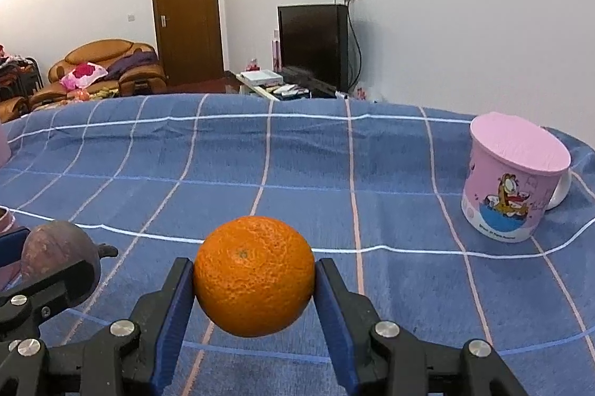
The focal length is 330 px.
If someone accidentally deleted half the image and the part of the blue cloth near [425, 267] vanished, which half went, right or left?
right
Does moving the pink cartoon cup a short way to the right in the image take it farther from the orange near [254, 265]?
yes
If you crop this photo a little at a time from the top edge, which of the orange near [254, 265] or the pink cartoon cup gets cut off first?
the pink cartoon cup
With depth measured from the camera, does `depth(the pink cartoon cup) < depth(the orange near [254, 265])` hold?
no
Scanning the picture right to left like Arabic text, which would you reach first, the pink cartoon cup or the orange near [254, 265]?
the pink cartoon cup
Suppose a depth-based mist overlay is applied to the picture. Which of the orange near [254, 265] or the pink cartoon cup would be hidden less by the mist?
the orange
